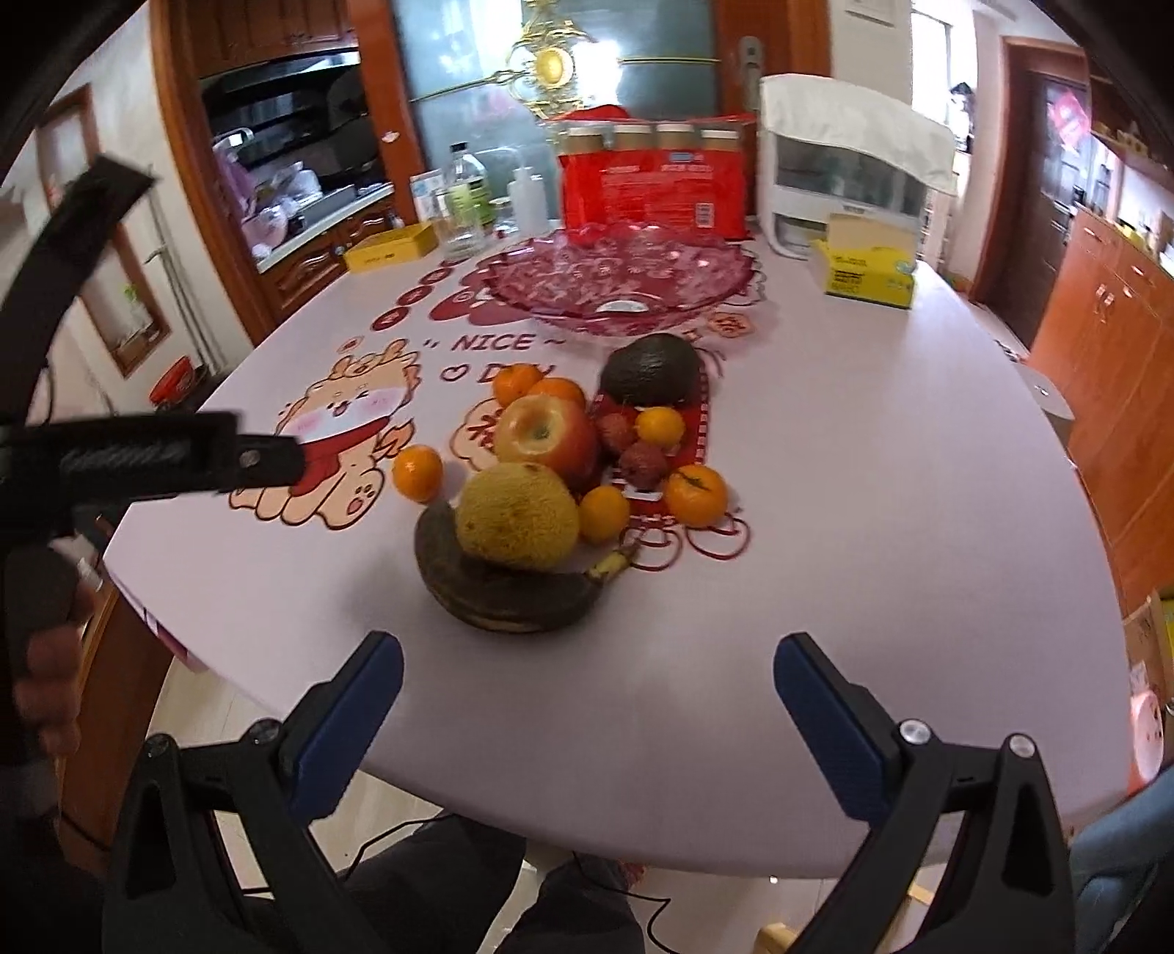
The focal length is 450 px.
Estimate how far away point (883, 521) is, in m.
0.26
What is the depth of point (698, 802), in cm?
17.9
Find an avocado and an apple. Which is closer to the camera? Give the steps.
Avocado: at (658, 369), depth ~ 31.7 cm
Apple: at (540, 428), depth ~ 27.6 cm
Comparison: 27.6 < 31.7
Answer: apple
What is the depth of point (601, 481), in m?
0.31
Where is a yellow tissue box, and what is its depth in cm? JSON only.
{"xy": [866, 260], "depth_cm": 42.5}
